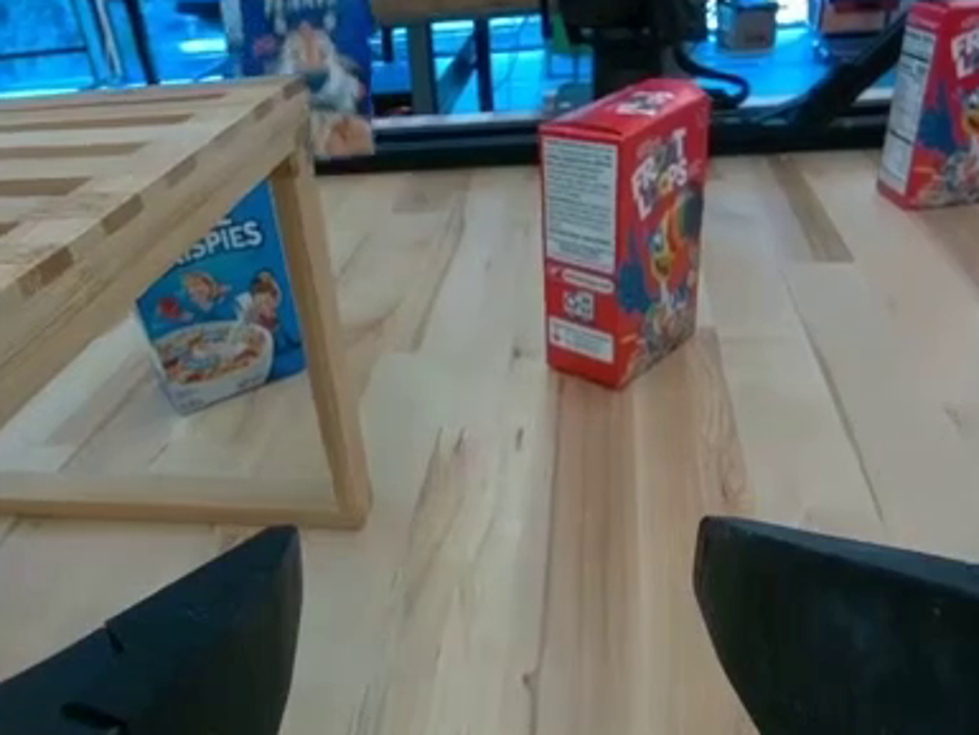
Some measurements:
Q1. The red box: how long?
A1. 13.8 cm

